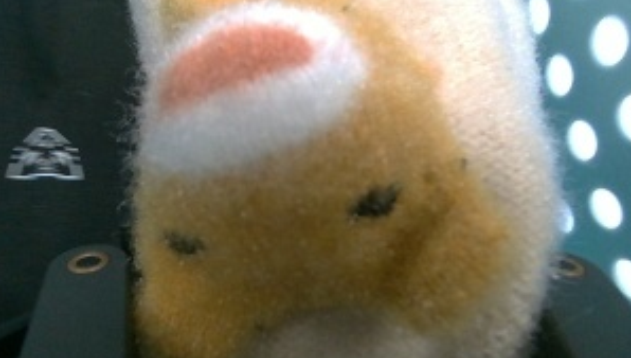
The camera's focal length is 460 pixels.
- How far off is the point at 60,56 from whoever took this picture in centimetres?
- Depth: 11 centimetres.
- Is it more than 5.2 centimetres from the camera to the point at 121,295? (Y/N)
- Y
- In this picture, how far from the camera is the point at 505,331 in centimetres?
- Its depth is about 7 centimetres.
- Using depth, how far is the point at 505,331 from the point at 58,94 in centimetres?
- approx 11 centimetres
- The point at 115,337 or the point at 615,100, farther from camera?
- That's the point at 615,100.
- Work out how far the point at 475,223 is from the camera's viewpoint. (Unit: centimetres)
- Estimated at 7 centimetres.
